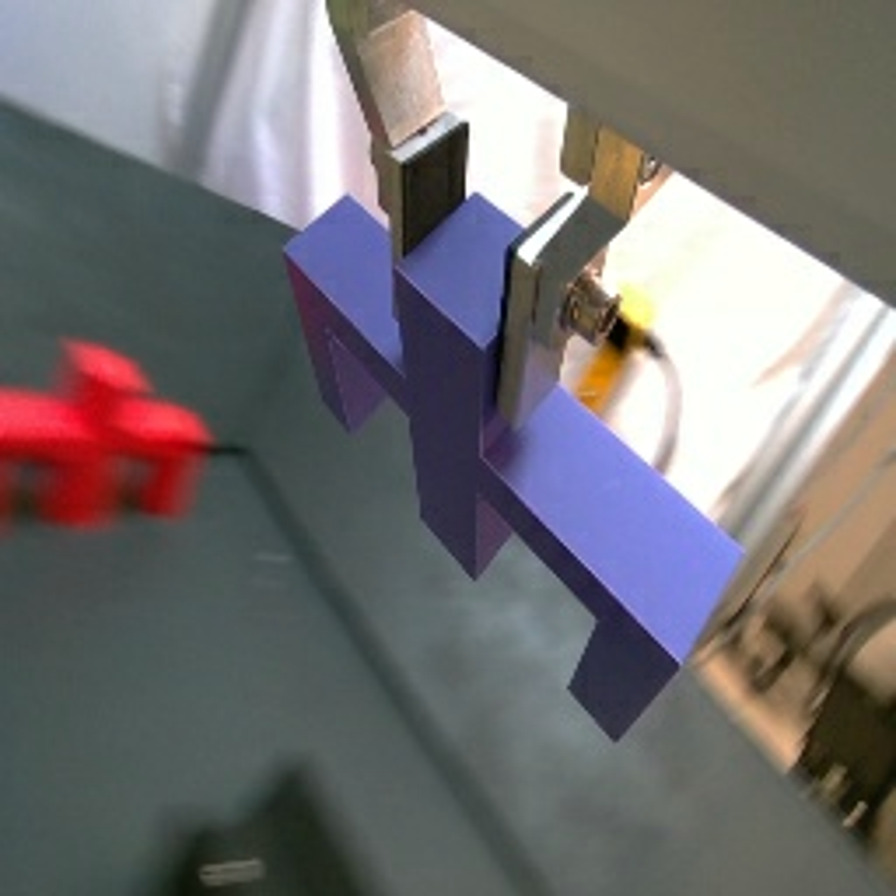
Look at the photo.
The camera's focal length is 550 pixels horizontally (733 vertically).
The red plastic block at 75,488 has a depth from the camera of 0.395 m.
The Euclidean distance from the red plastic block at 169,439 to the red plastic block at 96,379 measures 0.070 m.
